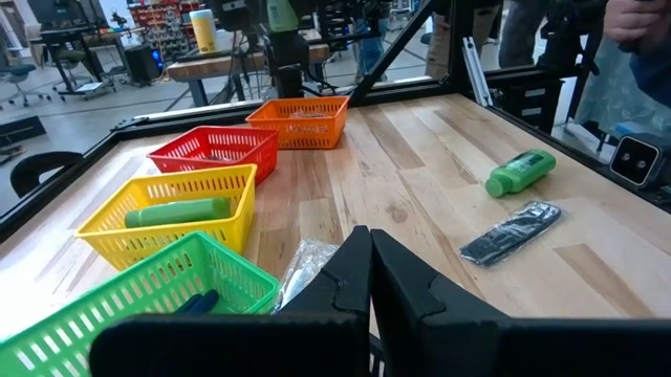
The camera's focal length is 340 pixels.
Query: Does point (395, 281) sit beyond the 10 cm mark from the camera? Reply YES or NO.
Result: NO.
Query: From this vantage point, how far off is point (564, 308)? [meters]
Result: 0.278
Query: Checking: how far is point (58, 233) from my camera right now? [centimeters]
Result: 49.7
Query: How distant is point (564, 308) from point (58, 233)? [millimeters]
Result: 641
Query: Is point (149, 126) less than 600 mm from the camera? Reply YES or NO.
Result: NO.
